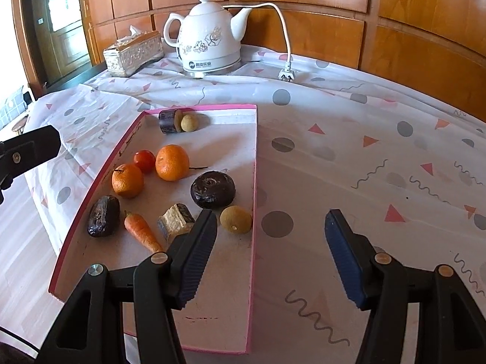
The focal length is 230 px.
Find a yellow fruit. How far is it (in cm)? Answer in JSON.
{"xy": [234, 218], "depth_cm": 18.7}
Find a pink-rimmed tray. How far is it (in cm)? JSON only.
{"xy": [214, 322], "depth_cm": 13.7}
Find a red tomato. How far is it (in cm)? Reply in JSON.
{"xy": [144, 158], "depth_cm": 24.7}
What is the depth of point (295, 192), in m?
0.25
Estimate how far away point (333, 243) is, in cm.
9.7
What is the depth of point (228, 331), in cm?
13.2
